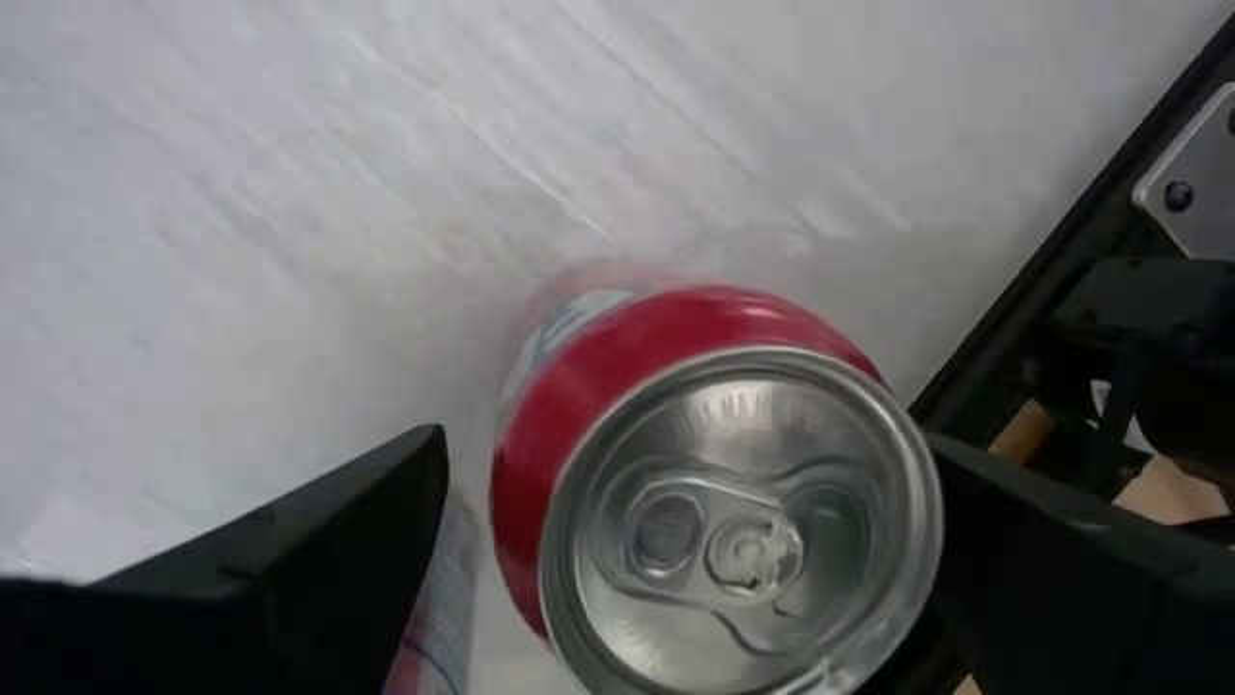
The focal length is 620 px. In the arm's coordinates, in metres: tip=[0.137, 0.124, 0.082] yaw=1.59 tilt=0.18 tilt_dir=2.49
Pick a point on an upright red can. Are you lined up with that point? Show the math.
Upright red can: at (724, 491)
Where the gripper would land: (676, 451)
Offset right in the picture ≈ 0.001 m
Offset up in the picture ≈ 0.005 m (as if seen from straight overhead; perspective puts the point's pixel below the landing spot)
Picture right, in the arm's axes = (cos(yaw), sin(yaw)) = (cos(1.59), sin(1.59)) = (-0.019, 1.000)
Picture up, in the arm's axes = (-sin(yaw), cos(yaw)) = (-1.000, -0.019)
Move = offset right · picture right + offset up · picture up = 0.001 · (-0.019, 1.000) + 0.005 · (-1.000, -0.019) = (-0.005, 0.001) m
Goal = tip + move = (0.137, 0.124) + (-0.005, 0.001) = (0.132, 0.125) m
Length of the move = √((-0.005)² + 0.001²) = 0.005 m
Lined up (within 0.02 m)? 0.005 < 0.02, so yes
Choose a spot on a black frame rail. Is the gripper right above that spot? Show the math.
Black frame rail: at (1141, 157)
Where the gripper would land: (676, 451)
Offset right in the picture ≈ 0.184 m
Offset up in the picture ≈ 0.060 m
Picture right, in the arm's axes = (cos(yaw), sin(yaw)) = (cos(1.59), sin(1.59)) = (-0.019, 1.000)
Picture up, in the arm's axes = (-sin(yaw), cos(yaw)) = (-1.000, -0.019)
Move = offset right · picture right + offset up · picture up = 0.184 · (-0.019, 1.000) + 0.060 · (-1.000, -0.019) = (-0.063, 0.183) m
Goal = tip + move = (0.137, 0.124) + (-0.063, 0.183) = (0.074, 0.307) m
Length of the move = √((-0.063)² + 0.183²) = 0.194 m
Lined up (within 0.02 m)? 0.194 ≥ 0.02, so no
